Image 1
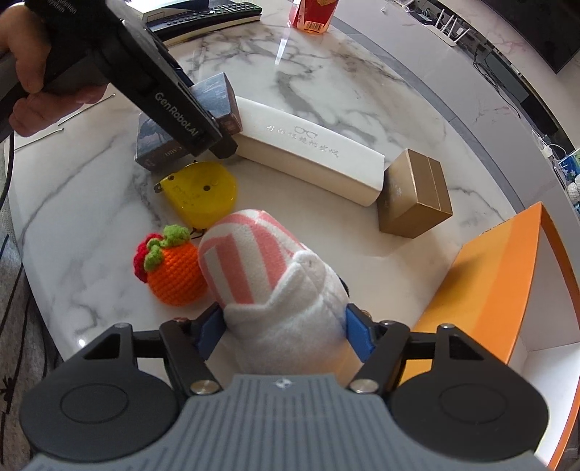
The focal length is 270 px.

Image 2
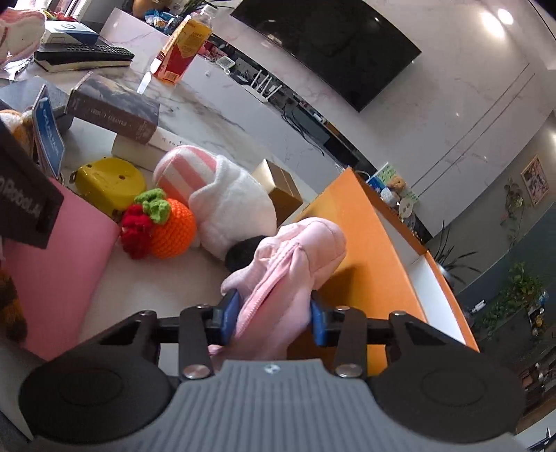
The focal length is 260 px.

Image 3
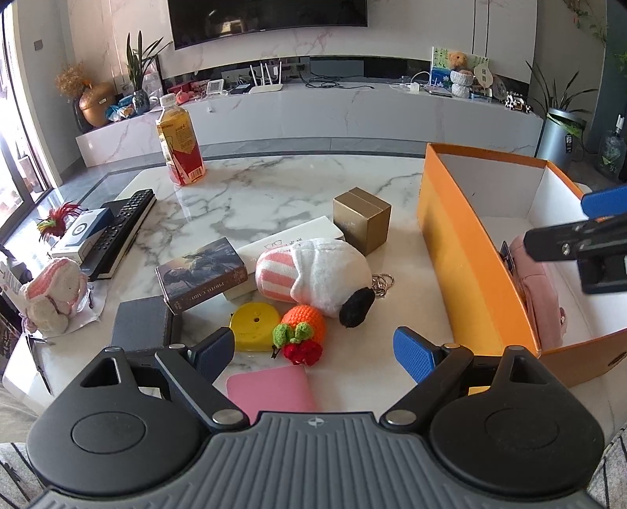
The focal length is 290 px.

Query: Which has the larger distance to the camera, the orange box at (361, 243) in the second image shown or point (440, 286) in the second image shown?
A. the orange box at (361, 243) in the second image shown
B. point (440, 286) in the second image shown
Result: B. point (440, 286) in the second image shown
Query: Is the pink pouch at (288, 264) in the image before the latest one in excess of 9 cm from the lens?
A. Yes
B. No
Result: A. Yes
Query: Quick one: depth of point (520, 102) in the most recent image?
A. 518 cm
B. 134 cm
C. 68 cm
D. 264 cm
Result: B. 134 cm
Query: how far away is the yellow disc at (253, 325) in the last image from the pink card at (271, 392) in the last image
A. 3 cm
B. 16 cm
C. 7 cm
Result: C. 7 cm
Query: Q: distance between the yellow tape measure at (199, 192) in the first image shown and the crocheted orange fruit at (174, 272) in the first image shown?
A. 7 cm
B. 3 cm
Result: A. 7 cm
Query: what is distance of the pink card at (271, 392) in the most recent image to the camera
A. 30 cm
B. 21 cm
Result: B. 21 cm
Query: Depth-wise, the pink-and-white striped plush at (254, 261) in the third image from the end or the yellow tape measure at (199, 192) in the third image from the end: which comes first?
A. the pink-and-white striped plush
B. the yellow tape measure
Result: A. the pink-and-white striped plush
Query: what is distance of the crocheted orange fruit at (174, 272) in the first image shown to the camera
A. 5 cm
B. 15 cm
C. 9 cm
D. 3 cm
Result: B. 15 cm
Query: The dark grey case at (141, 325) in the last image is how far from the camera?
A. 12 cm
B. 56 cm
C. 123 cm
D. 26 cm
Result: D. 26 cm
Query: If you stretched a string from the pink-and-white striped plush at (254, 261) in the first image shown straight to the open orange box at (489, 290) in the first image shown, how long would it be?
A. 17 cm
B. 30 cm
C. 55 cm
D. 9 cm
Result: A. 17 cm
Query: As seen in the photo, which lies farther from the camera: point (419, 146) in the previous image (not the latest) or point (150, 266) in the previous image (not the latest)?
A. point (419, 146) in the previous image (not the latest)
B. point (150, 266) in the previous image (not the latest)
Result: A. point (419, 146) in the previous image (not the latest)
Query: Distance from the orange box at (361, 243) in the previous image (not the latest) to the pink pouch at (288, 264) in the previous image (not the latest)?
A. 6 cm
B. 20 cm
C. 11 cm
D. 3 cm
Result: C. 11 cm
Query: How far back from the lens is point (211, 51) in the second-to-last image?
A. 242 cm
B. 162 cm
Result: B. 162 cm
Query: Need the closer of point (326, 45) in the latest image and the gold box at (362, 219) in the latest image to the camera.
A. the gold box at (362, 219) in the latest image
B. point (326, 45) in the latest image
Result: A. the gold box at (362, 219) in the latest image
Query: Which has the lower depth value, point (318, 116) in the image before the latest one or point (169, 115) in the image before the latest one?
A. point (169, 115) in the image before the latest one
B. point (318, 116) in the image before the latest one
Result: A. point (169, 115) in the image before the latest one
